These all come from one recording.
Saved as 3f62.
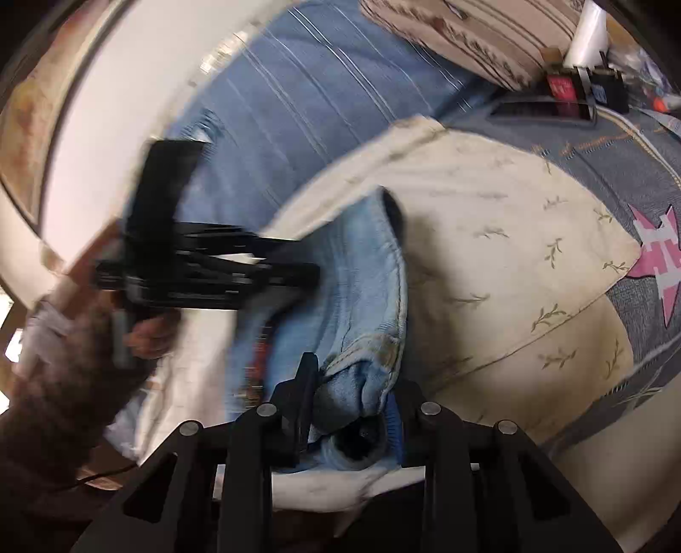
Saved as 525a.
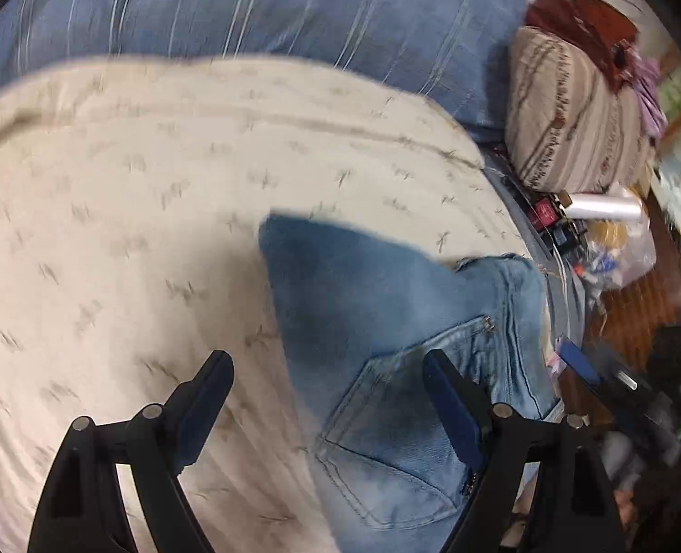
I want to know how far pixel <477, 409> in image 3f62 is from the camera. 12.4 centimeters
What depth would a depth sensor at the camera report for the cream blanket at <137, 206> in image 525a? 14.6 centimeters
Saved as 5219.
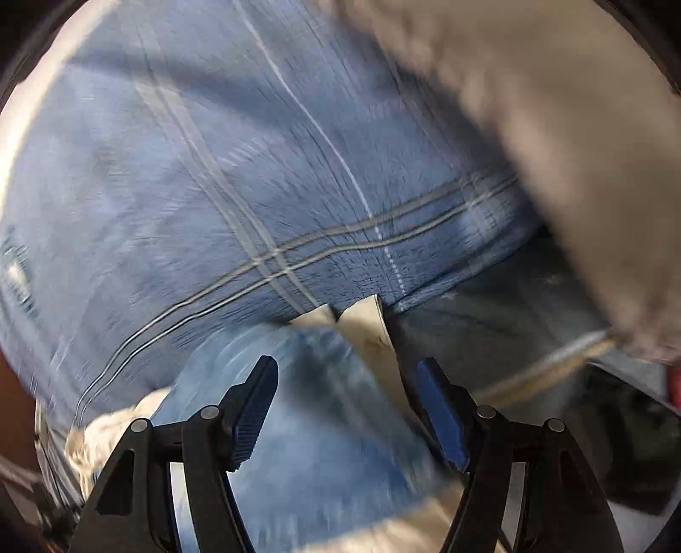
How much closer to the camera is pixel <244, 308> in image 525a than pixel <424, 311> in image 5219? 4.9 centimeters
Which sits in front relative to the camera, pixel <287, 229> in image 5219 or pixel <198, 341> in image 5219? pixel <287, 229> in image 5219
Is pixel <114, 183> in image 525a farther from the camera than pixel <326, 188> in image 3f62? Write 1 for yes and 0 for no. 0
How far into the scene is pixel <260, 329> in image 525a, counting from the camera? 15.2 centimeters
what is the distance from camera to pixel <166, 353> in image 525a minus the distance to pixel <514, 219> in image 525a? -27.4 centimeters
